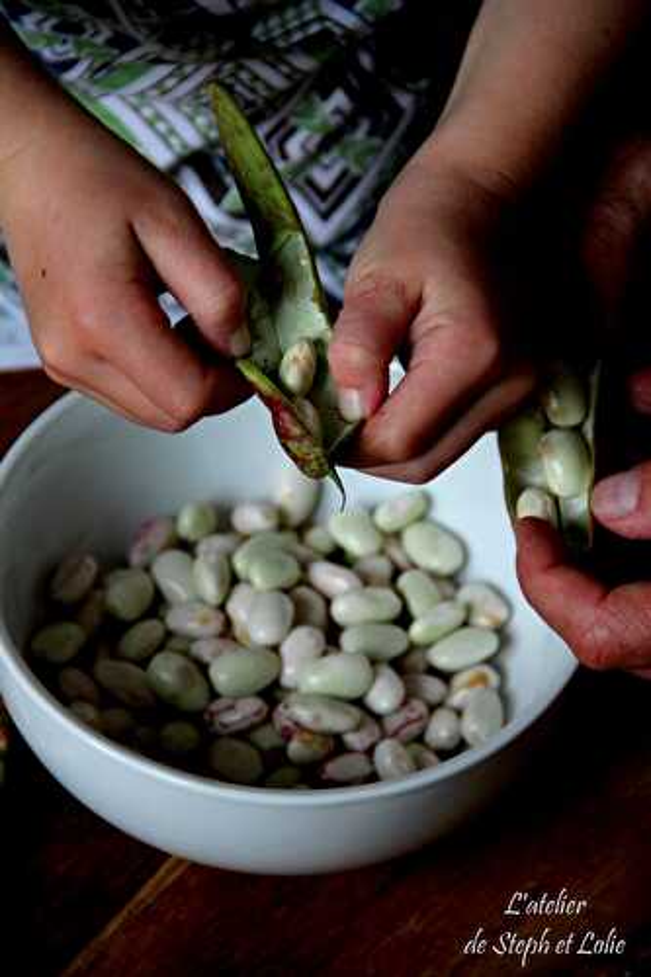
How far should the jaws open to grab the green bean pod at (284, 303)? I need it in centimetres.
2
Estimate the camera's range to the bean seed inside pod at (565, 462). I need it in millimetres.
542
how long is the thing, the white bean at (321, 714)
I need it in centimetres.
2
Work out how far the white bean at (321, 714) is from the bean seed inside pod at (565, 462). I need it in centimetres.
10
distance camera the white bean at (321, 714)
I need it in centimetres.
54
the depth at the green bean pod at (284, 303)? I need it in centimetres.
52
